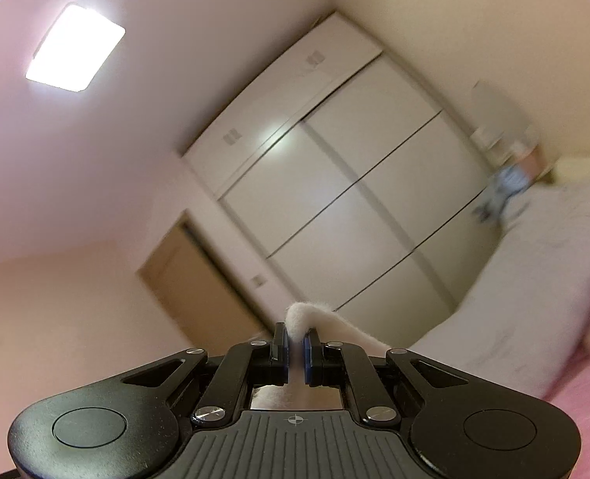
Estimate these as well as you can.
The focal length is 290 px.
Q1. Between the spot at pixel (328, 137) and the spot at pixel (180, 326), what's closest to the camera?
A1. the spot at pixel (328, 137)

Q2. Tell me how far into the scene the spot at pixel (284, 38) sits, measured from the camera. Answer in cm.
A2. 210 cm

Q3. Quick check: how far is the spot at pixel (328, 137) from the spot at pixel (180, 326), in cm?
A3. 194 cm

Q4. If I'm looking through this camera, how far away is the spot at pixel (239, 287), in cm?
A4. 212 cm

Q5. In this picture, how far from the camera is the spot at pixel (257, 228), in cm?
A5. 212 cm

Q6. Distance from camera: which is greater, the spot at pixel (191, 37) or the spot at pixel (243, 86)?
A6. the spot at pixel (243, 86)

